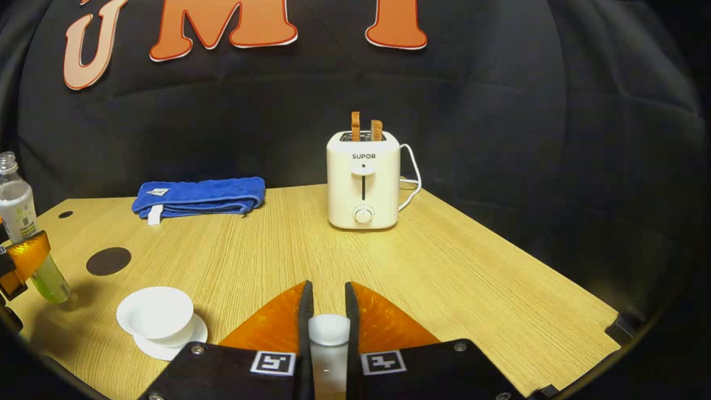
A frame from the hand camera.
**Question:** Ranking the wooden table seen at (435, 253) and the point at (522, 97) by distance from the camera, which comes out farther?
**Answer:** the point at (522, 97)

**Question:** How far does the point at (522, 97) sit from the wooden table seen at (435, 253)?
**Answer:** 0.567 m

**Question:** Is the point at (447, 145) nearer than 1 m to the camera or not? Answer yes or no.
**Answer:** yes

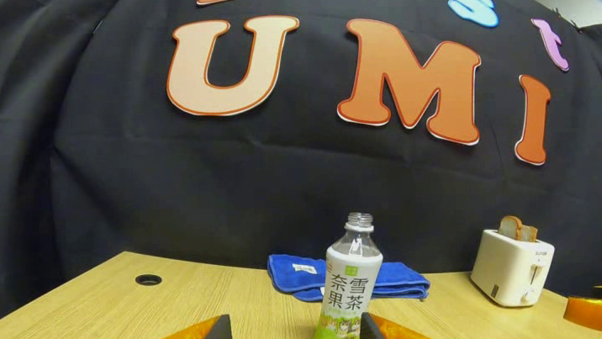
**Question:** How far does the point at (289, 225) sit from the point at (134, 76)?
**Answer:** 0.541 m

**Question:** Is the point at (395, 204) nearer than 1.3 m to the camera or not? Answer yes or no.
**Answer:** yes

